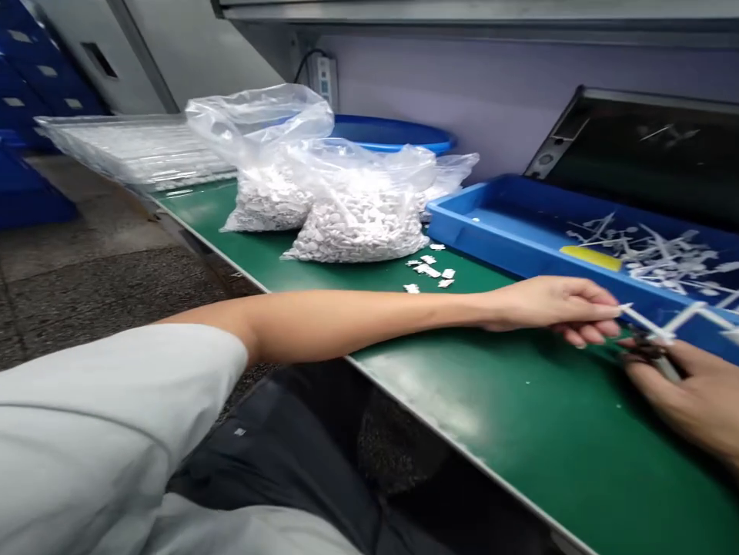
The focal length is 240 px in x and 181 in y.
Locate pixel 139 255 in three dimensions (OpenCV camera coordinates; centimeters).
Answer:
(-148.0, -18.3, 167.5)

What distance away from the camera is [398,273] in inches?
14.07

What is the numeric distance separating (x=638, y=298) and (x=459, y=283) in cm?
21.2

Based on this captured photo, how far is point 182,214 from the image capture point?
534 mm

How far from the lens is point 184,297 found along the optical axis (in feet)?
4.83

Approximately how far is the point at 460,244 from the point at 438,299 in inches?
8.19

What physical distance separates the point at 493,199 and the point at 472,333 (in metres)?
0.51

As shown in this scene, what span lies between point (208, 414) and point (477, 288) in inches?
12.52

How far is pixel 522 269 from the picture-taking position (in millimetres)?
347

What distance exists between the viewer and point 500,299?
0.22m

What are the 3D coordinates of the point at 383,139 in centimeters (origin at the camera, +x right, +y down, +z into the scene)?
(3.9, -48.7, 65.0)

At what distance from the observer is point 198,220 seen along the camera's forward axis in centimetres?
53.0

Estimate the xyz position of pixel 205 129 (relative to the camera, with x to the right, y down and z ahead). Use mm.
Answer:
(-188, -226, 296)

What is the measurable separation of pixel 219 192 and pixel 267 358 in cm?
53.7

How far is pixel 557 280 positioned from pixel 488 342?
11.3 centimetres

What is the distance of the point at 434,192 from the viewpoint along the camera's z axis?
46.8cm

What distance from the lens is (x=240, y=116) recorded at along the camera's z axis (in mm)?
344

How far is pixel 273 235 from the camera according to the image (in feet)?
1.33
